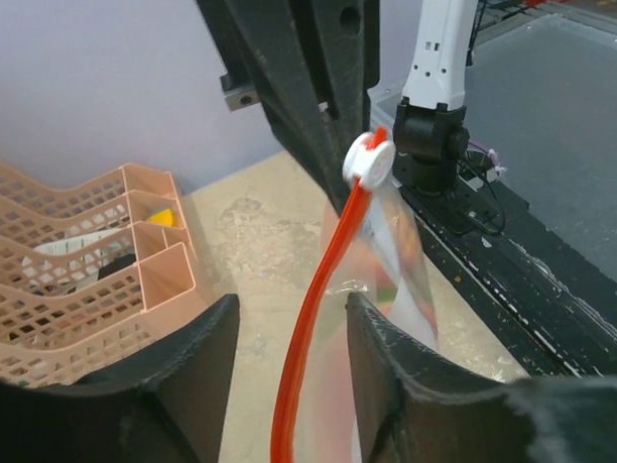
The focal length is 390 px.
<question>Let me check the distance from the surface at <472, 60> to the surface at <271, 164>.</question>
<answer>Roughly 464 millimeters.</answer>
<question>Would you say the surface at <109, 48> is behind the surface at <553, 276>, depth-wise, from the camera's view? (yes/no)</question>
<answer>Yes.</answer>
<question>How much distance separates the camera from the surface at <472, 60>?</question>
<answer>Roughly 789 millimeters.</answer>
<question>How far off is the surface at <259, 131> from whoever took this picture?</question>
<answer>Roughly 752 millimeters.</answer>
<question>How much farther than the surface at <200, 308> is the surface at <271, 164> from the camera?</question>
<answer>Roughly 249 millimeters.</answer>
